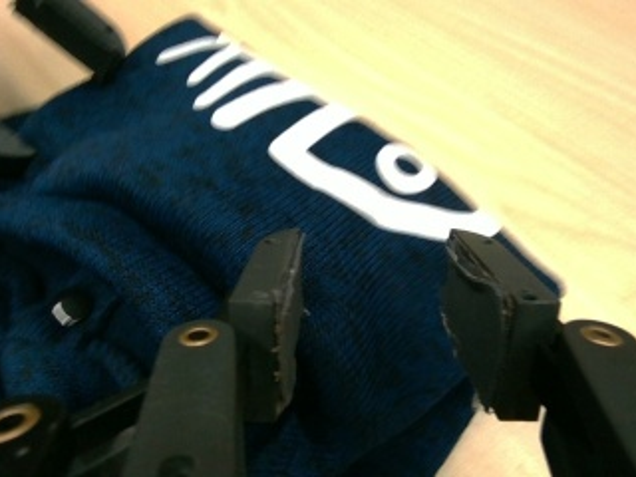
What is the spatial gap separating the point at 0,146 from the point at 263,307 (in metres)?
0.12

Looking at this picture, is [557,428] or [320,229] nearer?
[557,428]

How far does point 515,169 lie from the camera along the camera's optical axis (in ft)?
0.65

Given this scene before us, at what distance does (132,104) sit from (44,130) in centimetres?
3.7

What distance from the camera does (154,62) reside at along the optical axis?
0.611 feet

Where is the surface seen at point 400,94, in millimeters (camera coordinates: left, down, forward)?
(-44, -76, 225)

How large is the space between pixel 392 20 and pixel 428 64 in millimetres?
44

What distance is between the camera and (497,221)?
0.602ft

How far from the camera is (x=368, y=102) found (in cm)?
22.2

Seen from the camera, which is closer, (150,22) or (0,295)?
(0,295)

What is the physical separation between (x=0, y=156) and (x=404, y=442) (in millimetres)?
148

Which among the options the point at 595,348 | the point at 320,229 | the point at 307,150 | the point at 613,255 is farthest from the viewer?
the point at 613,255

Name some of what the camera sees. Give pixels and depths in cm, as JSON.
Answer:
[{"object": "cloth", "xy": [146, 199], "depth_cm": 11.9}]

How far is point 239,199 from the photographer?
126 millimetres

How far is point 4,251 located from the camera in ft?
0.48

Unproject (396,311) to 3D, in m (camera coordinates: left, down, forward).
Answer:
(-0.023, 0.021, 0.122)

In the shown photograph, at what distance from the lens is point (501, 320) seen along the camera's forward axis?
7.2 centimetres

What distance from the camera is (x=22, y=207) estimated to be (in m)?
0.13
